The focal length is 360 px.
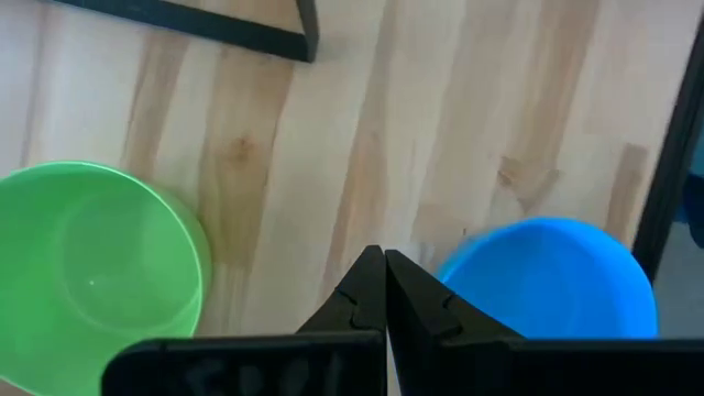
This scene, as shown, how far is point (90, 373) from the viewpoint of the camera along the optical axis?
182mm

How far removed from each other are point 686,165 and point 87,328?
0.373 meters

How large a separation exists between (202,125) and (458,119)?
15.0 centimetres

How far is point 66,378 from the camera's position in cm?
17.6

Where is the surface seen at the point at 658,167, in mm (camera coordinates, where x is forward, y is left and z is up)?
(218, -188, 21)

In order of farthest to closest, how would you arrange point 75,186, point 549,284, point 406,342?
point 549,284 → point 75,186 → point 406,342

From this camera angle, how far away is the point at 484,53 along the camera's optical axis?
8.18 inches

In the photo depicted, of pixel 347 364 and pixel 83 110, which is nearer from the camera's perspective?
pixel 347 364

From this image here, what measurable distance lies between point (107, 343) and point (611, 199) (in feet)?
1.030

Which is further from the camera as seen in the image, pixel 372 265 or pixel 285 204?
pixel 285 204

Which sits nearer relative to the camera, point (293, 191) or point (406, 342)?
point (406, 342)

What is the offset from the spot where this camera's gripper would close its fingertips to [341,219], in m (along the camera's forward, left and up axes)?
(0.105, 0.018, 0.008)

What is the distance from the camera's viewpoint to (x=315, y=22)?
0.585 feet

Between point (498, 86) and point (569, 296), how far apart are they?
133 mm

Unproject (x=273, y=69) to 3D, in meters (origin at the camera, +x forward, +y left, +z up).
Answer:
(0.204, 0.047, 0.076)

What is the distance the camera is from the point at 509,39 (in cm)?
20.7

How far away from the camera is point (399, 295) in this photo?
0.082m

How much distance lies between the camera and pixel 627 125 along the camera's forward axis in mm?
215

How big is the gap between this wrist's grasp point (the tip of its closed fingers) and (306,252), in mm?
114

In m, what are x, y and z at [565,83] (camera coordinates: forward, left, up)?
(0.211, -0.126, 0.071)

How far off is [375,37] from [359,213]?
10.3cm

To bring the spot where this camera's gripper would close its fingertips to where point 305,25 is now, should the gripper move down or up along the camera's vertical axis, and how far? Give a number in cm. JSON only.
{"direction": "up", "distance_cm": 9.9}

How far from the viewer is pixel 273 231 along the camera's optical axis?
214 millimetres

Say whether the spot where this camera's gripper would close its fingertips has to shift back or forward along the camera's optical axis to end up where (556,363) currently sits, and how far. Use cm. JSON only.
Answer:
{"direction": "back", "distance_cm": 7.3}

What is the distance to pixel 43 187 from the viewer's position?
0.181m

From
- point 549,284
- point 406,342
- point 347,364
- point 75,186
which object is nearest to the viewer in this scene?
point 347,364

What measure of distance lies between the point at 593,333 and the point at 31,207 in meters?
0.317
